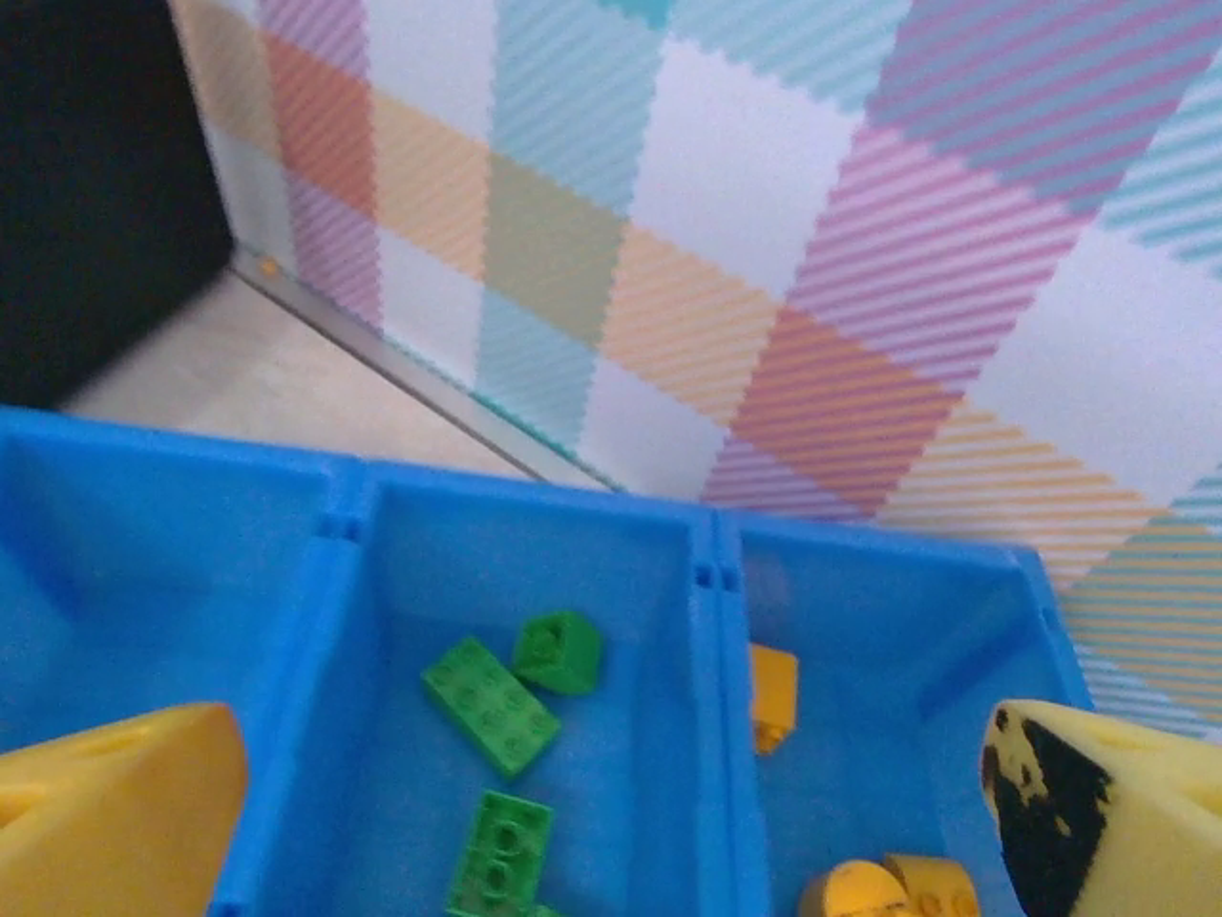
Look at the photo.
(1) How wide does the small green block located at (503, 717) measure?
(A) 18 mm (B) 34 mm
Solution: (B) 34 mm
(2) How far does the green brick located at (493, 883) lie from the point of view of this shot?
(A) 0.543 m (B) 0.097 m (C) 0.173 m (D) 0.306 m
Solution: (D) 0.306 m
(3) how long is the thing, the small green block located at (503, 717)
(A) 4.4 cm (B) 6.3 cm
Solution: (B) 6.3 cm
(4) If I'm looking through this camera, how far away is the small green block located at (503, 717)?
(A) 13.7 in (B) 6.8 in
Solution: (A) 13.7 in
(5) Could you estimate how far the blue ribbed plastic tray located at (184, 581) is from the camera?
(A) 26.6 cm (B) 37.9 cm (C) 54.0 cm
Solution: (B) 37.9 cm
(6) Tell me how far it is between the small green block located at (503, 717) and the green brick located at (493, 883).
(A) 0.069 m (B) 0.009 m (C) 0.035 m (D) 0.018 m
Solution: (A) 0.069 m
